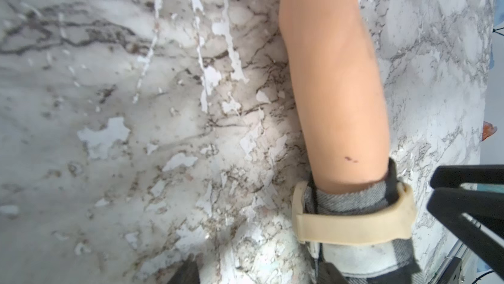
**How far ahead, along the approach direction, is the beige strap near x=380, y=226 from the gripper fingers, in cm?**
0.7

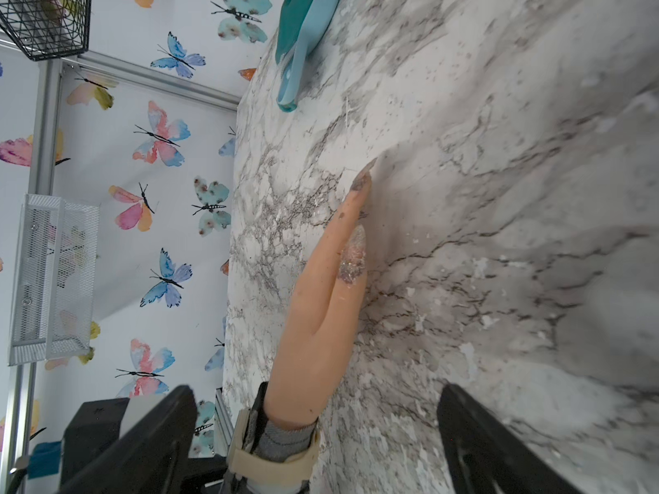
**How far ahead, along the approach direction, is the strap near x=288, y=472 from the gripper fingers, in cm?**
3.2

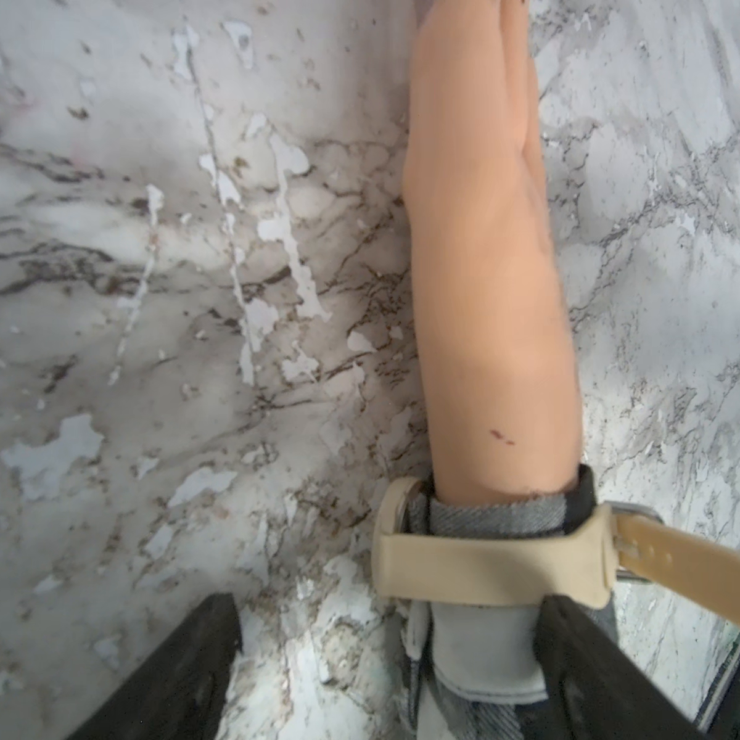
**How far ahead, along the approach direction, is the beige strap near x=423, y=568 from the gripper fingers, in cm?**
0.5

